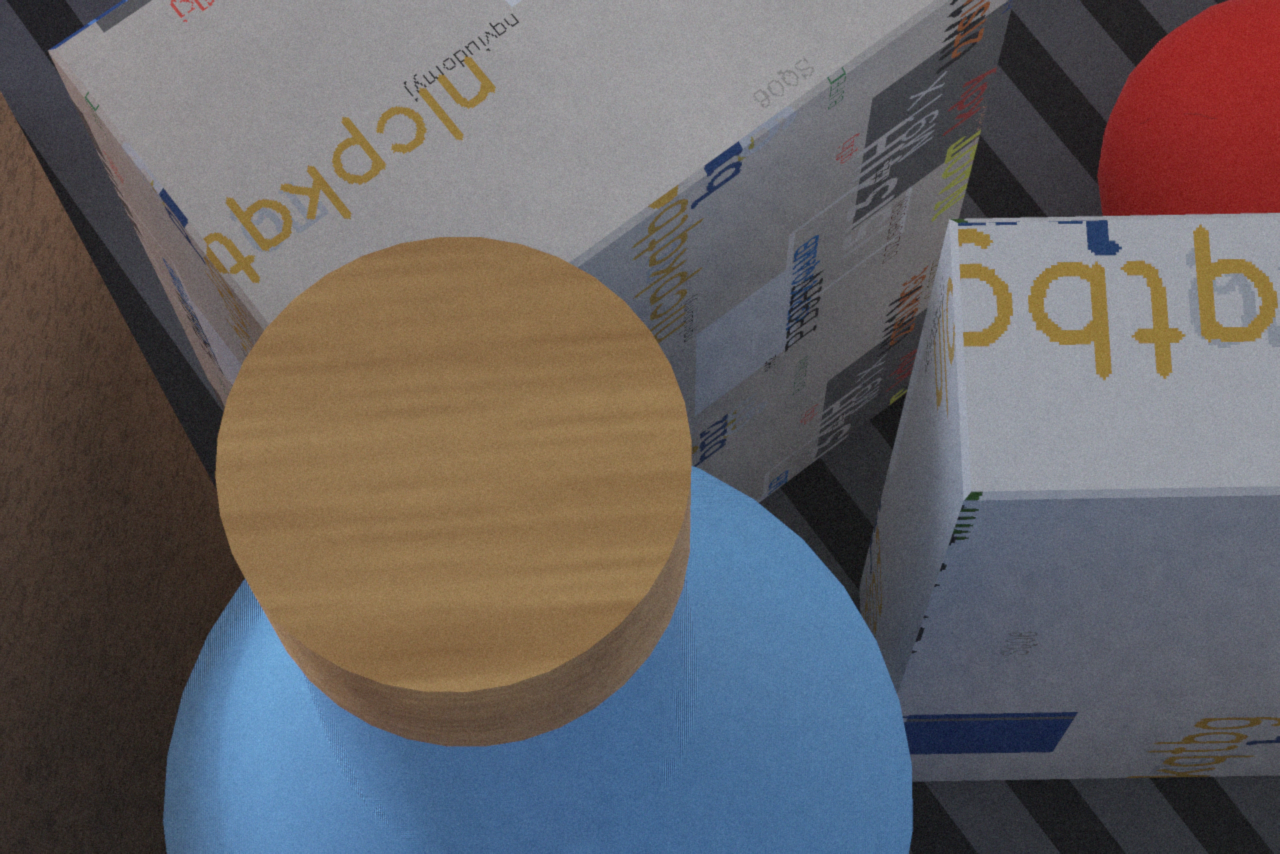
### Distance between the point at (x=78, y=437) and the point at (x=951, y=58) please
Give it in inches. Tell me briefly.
4.7 inches or so.

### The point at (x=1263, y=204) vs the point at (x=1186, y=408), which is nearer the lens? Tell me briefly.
The point at (x=1186, y=408), by the look of it.

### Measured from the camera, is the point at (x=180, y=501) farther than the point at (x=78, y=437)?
yes

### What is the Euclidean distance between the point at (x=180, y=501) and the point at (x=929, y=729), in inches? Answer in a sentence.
I get 4.7 inches.

